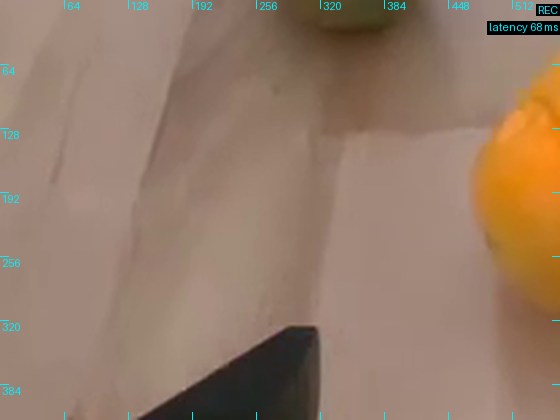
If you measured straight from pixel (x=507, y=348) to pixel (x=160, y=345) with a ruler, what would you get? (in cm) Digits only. 7.7
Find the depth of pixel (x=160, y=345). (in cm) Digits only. 20.1
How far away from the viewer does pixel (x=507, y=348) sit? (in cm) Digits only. 17.7
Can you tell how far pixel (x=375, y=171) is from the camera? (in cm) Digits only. 21.6
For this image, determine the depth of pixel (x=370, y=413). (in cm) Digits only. 17.7
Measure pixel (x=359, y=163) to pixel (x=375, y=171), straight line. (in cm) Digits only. 0.5
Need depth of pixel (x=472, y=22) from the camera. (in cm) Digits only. 24.0
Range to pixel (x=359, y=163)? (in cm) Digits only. 21.9
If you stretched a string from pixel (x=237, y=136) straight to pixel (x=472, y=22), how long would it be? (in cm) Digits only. 7.3
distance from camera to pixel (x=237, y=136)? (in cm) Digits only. 23.5
